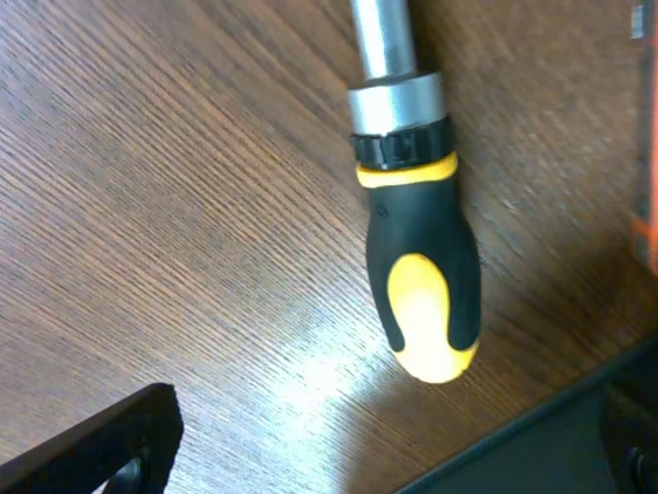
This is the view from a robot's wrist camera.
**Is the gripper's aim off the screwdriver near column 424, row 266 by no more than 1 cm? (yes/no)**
No

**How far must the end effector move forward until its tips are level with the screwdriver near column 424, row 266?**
24 mm

